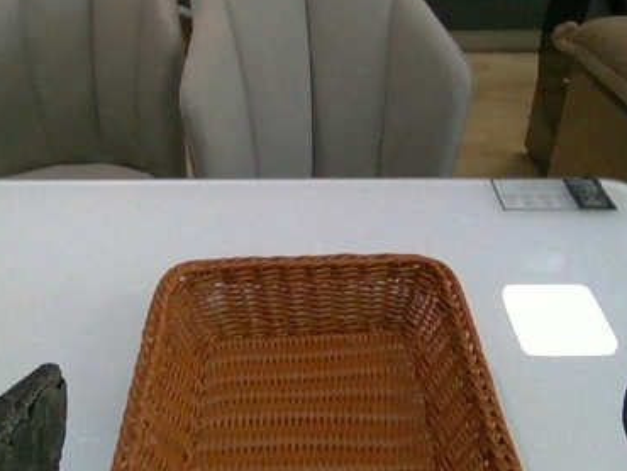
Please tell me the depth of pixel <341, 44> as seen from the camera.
I'd say 1070 millimetres.
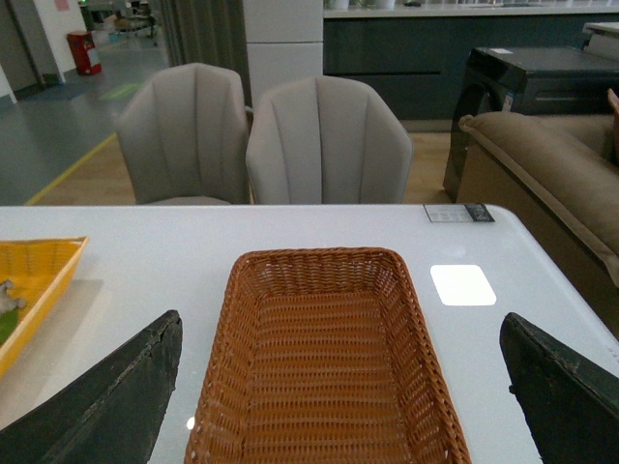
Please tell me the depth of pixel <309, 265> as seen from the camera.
I'd say 570 millimetres.
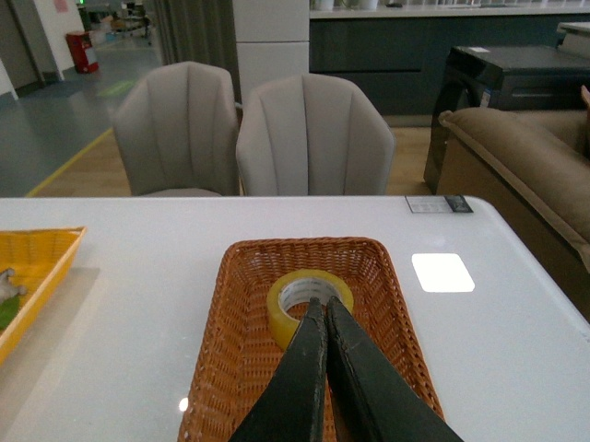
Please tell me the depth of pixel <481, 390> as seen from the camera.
I'd say 445 millimetres.
